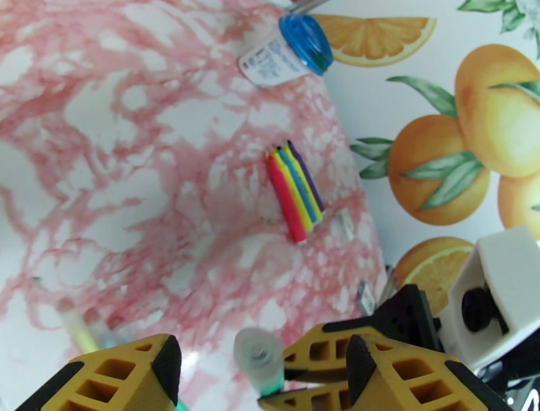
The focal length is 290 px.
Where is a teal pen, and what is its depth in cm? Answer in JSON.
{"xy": [302, 190], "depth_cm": 39.1}
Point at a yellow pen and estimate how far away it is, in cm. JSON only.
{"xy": [304, 217], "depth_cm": 38.2}
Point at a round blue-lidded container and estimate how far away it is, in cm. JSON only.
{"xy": [297, 50], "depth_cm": 30.3}
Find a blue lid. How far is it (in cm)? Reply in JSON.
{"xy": [302, 32], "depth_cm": 30.1}
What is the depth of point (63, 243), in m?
0.166
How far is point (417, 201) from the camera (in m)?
0.622
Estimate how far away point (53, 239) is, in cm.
16.1
